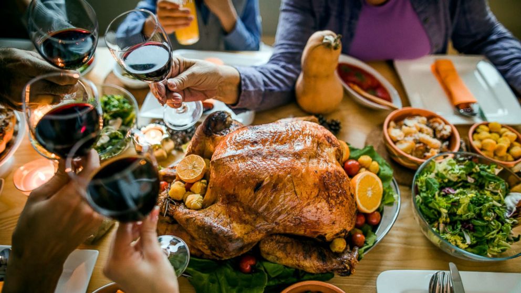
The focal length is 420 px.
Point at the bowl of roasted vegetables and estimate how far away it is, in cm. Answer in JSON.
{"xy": [418, 136], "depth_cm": 90.1}
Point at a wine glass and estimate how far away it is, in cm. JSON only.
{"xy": [149, 60], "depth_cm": 70.1}
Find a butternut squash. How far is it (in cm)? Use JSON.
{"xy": [320, 74], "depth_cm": 90.0}
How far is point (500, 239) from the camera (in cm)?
74.2
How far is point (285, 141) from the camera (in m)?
0.749
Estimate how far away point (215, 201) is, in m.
0.755
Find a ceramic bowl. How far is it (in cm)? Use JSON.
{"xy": [402, 154], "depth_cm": 86.2}
